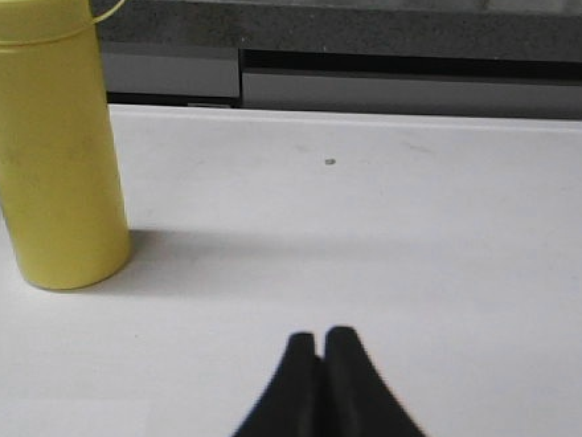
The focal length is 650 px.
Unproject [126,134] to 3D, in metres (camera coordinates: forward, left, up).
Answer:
(0.543, 0.135, 0.069)

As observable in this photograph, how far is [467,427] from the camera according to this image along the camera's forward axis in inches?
11.62

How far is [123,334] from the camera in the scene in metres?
0.34

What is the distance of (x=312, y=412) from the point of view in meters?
0.09

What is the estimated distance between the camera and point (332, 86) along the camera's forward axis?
22.65 inches

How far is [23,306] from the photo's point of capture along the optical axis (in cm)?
36.4

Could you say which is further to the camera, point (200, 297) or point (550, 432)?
point (200, 297)

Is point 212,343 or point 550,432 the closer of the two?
point 550,432

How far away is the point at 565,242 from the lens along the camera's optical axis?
41.3 centimetres

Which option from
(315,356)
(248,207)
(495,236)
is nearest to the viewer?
(315,356)

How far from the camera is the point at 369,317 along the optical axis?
35.7cm

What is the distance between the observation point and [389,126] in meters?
0.56

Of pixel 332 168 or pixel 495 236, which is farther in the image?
pixel 332 168

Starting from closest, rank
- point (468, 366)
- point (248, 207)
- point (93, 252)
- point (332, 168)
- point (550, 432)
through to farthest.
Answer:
1. point (550, 432)
2. point (468, 366)
3. point (93, 252)
4. point (248, 207)
5. point (332, 168)

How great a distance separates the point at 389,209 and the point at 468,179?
7.7 centimetres

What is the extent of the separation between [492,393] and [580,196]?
21.1 centimetres

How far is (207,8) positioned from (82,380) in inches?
12.84

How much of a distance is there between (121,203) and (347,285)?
0.454 ft

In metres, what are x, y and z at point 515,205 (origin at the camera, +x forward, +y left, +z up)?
(0.451, -0.157, 0.009)

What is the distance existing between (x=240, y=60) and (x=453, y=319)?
32.0cm

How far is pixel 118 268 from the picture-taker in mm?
387

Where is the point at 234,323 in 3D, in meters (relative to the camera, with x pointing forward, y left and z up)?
(0.353, 0.030, -0.056)

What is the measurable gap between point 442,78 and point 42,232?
14.40 inches
